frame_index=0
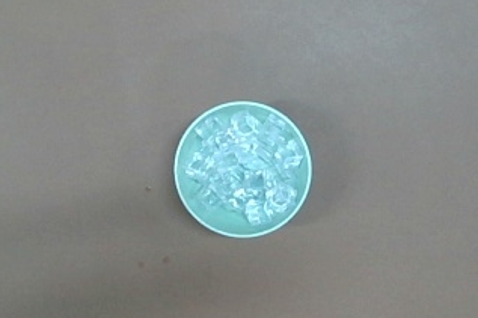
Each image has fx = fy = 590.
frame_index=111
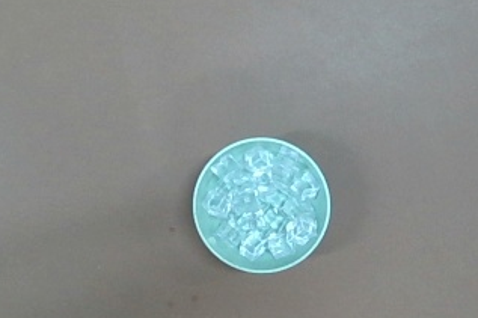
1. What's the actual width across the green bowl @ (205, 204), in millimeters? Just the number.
136
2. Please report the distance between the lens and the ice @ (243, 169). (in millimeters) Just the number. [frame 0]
596
